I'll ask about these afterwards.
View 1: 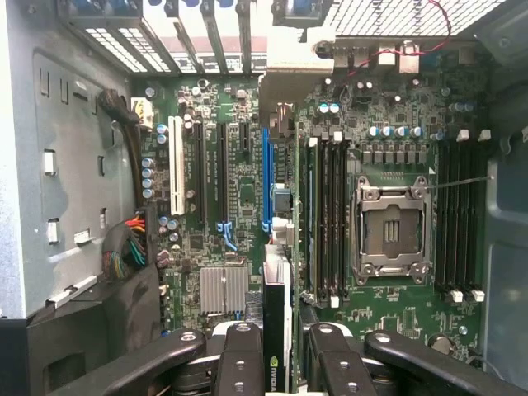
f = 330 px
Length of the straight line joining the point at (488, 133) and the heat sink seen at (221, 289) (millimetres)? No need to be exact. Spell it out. two hundred seventy-five millimetres
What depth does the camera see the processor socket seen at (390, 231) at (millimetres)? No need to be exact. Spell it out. three hundred three millimetres
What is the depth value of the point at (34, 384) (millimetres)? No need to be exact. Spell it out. one hundred fifty-eight millimetres
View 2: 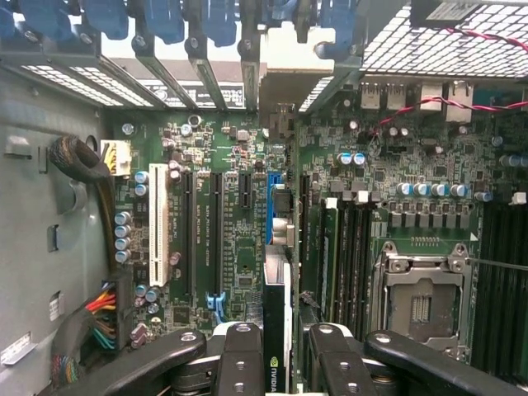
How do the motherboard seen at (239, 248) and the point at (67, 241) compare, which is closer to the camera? the point at (67, 241)
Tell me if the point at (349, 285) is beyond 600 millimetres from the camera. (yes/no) no
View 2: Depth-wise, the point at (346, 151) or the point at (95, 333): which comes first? the point at (95, 333)
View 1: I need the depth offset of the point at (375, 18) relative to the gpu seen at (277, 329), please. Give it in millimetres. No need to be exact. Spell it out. one hundred seven millimetres
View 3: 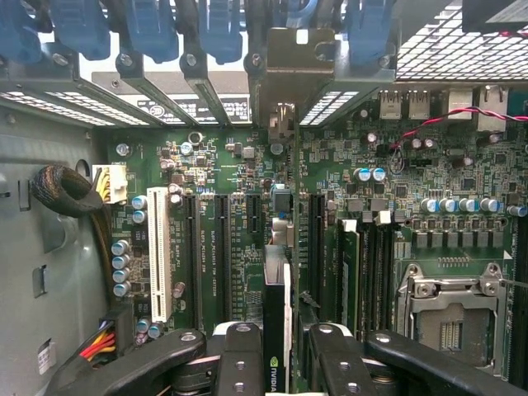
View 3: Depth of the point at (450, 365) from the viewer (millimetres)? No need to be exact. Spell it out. eighty-six millimetres
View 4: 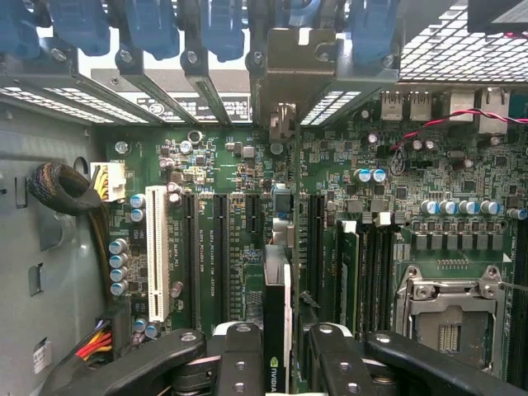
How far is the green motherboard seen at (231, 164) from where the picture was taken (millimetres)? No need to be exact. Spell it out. two hundred twelve millimetres
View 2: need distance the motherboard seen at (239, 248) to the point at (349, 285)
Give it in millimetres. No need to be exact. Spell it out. eighty-six millimetres
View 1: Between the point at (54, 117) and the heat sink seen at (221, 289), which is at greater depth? the heat sink seen at (221, 289)
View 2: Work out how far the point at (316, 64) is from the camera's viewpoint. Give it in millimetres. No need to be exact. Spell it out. one hundred twenty millimetres
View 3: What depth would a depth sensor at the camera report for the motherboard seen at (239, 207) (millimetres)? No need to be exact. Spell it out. two hundred sixteen millimetres
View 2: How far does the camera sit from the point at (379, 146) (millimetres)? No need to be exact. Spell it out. two hundred thirty-five millimetres
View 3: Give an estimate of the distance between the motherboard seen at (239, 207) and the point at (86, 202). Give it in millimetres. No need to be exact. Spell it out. ninety millimetres
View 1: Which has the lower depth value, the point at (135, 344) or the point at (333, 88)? the point at (135, 344)
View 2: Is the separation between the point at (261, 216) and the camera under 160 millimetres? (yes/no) no
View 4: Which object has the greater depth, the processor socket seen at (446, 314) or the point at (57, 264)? the processor socket seen at (446, 314)
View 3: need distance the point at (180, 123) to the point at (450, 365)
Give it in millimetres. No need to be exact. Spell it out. one hundred eighty millimetres
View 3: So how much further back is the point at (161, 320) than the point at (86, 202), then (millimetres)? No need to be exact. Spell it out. forty-one millimetres
